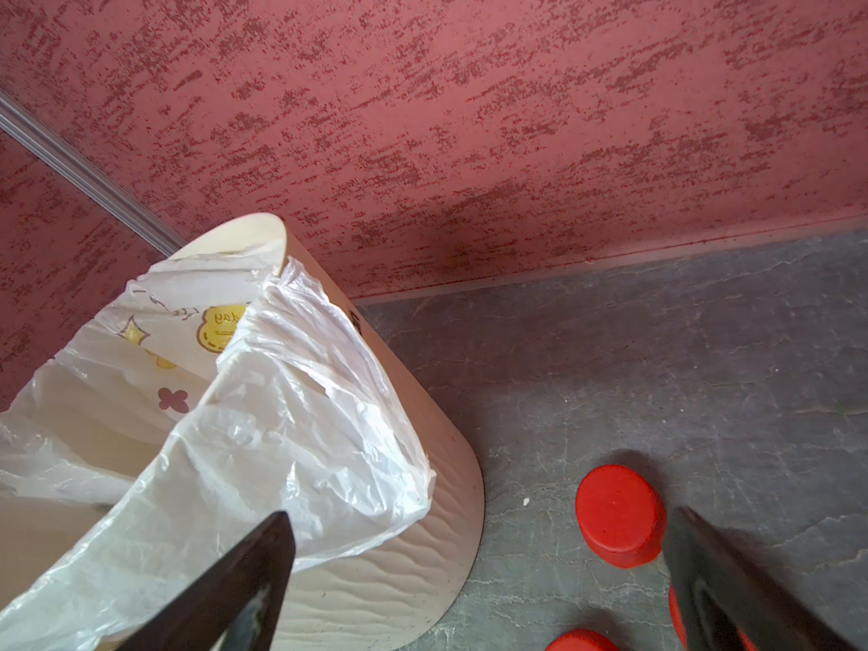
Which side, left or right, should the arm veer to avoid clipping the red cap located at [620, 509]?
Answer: left
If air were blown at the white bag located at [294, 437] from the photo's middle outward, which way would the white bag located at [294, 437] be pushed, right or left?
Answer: left
